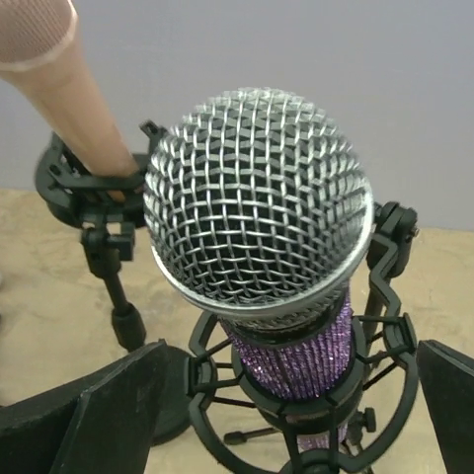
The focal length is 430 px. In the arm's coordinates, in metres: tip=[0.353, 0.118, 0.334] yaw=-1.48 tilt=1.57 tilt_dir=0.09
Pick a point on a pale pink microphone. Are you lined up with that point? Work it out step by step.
Pale pink microphone: at (14, 35)
Spot straight below the gripper: (293, 347)
Gap right in the picture ≈ -0.112 m
Gap up in the picture ≈ 0.098 m
Picture right, in the arm's axes = (cos(yaw), sin(yaw)) = (cos(-1.48), sin(-1.48)) = (0.091, -0.996)
Picture up, in the arm's axes = (-sin(yaw), cos(yaw)) = (0.996, 0.091)
Move = gap right * picture right + gap up * picture up = -0.112 * (0.091, -0.996) + 0.098 * (0.996, 0.091) = (0.087, 0.120) m
Target = tip + move = (0.353, 0.118) + (0.087, 0.120) = (0.440, 0.238) m
Length of the move = sqrt(0.087^2 + 0.120^2) = 0.148 m
Lined up (within 0.02 m)? 0.148 >= 0.02, so no
